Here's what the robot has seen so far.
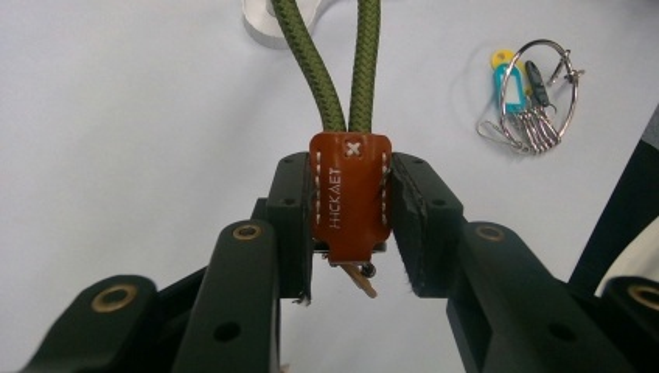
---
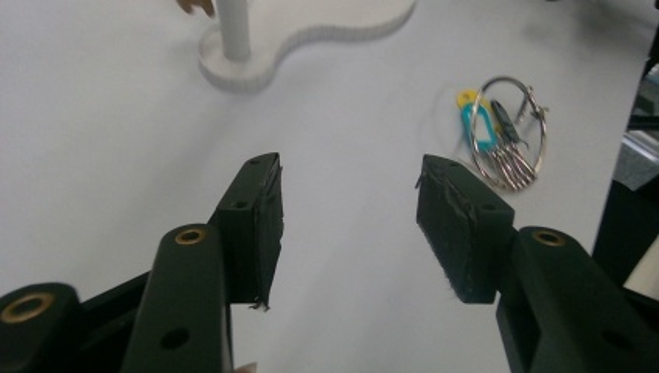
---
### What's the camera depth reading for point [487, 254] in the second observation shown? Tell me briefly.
Estimated at 7.8 cm.

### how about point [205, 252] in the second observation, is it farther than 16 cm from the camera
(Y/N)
N

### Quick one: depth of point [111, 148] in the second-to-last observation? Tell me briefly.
Somewhere near 23.7 cm.

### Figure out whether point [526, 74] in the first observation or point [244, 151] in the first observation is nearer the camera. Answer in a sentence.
Point [244, 151] in the first observation is closer.

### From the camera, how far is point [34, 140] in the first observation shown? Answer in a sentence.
It's roughly 23.1 cm from the lens.

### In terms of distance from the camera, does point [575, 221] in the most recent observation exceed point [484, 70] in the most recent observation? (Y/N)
N

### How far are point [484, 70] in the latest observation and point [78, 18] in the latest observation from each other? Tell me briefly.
Looks like 34.3 cm.

